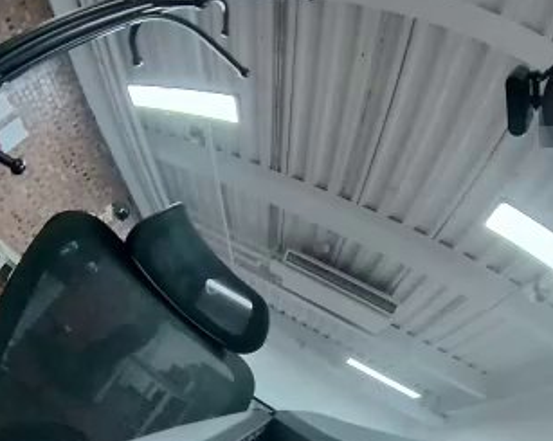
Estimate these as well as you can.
Question: Estimate depth: the spot at pixel 404,98. Use feet.
Answer: Around 5.4 ft.

Question: How far off is the spot at pixel 417,272 from whoever took this picture? Use feet.
Answer: Around 8.1 ft.

Question: the spot at pixel 222,247 vs the spot at pixel 507,324, which is further away
Answer: The spot at pixel 222,247.

Question: Depth to the spot at pixel 281,216, please. Use feet.
Answer: Around 9.7 ft.

Question: Camera distance of the spot at pixel 371,407? Use feet.
Answer: Around 11.1 ft.

